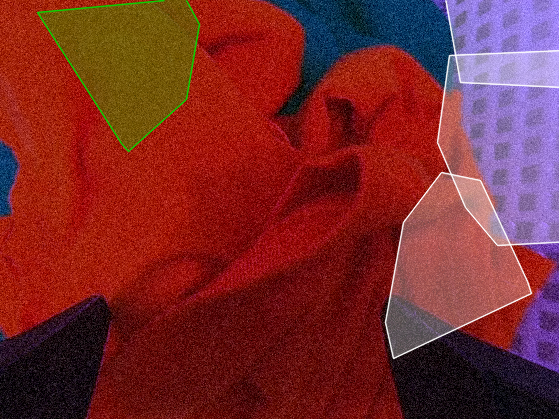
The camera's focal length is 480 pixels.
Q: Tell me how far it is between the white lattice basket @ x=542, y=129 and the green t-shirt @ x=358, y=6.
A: 0.085 metres
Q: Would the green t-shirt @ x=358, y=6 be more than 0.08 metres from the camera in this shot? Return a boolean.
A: True
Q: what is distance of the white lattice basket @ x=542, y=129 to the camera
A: 0.182 metres
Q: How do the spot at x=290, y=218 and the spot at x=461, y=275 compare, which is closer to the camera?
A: The spot at x=290, y=218
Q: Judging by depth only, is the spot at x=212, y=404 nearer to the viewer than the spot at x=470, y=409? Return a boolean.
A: False
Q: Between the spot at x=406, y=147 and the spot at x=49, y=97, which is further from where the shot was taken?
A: The spot at x=406, y=147
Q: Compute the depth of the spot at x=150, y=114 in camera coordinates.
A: 0.139 metres
